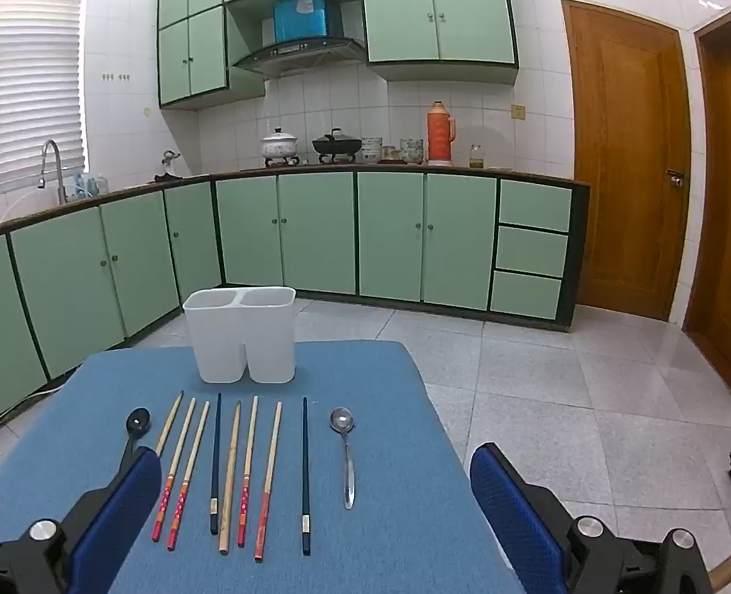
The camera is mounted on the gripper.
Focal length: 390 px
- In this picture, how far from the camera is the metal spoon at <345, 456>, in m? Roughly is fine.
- 0.39 m
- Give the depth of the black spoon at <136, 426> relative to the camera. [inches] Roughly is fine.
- 16 in
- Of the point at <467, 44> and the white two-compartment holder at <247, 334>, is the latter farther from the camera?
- nope
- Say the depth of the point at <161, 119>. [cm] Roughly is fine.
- 230 cm
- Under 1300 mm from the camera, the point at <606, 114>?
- nope
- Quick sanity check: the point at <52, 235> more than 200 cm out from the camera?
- nope
